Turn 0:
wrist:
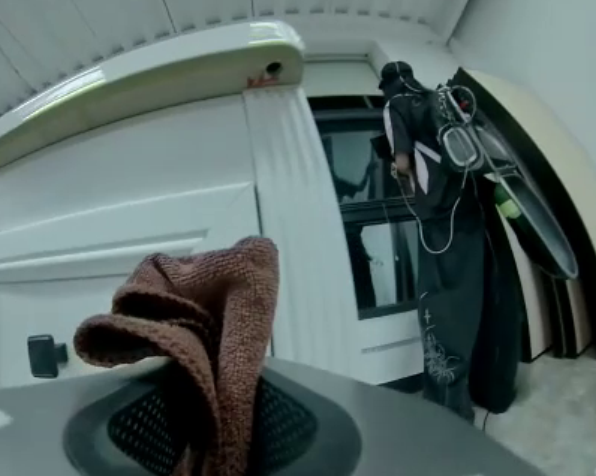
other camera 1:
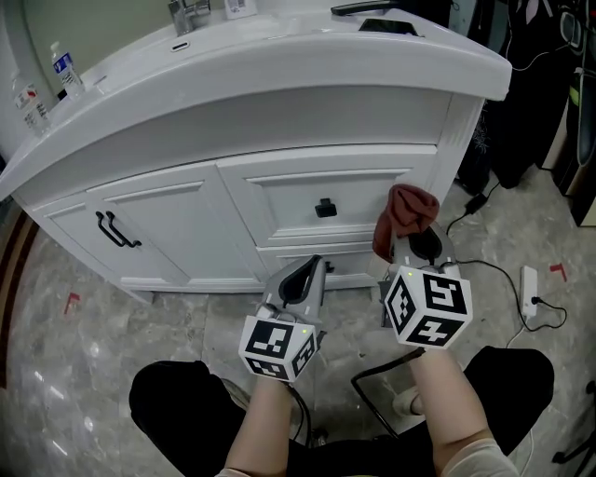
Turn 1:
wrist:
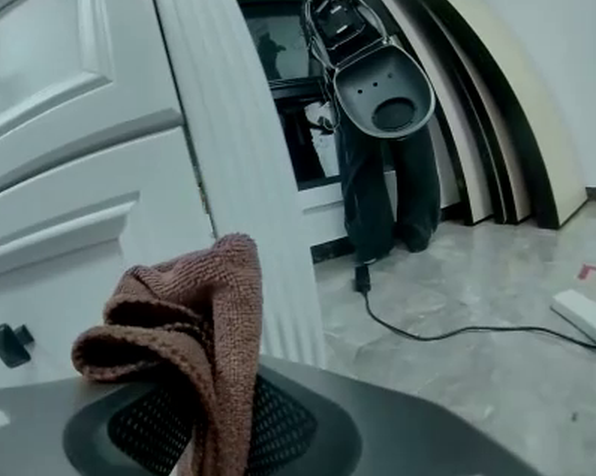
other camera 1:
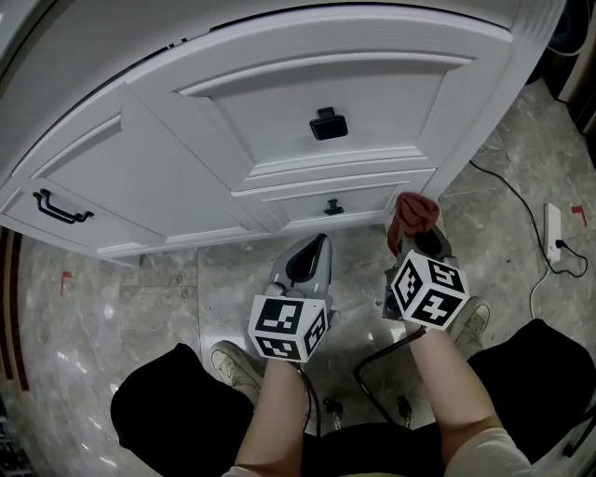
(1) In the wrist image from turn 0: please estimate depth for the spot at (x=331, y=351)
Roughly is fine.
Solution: Its depth is about 5 inches.
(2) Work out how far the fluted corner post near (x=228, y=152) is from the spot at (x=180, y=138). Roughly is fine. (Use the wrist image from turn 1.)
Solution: Straight line: 1 inch.
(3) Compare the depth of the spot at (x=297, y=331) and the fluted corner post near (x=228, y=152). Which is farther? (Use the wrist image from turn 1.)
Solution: The spot at (x=297, y=331) is the more distant one.
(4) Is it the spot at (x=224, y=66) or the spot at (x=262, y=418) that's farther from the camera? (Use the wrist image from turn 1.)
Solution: The spot at (x=224, y=66) is further away.
